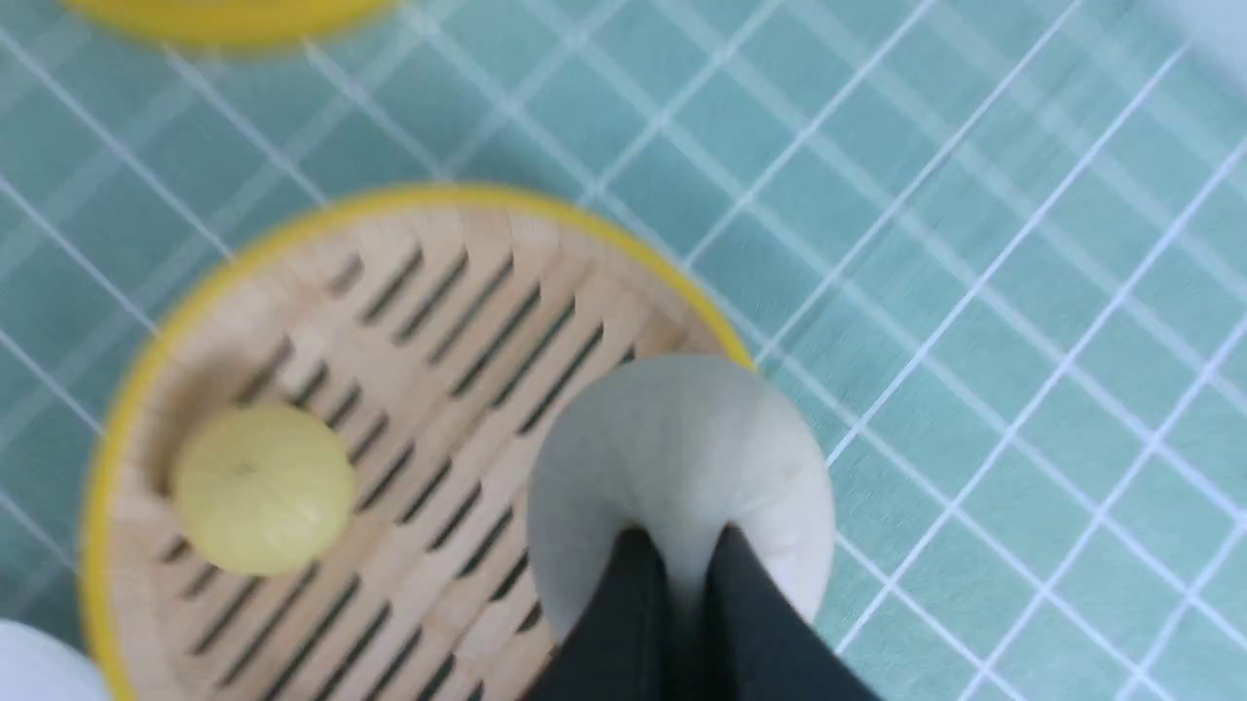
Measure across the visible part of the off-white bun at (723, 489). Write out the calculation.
Real size ≈ 4.5 cm
Edge pixels: (530, 504), (829, 481)
Size in the image = √((829 - 530)² + (504 - 481)²) = 300 px
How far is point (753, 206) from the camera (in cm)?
37.8
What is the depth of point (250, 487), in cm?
28.2
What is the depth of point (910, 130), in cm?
39.2
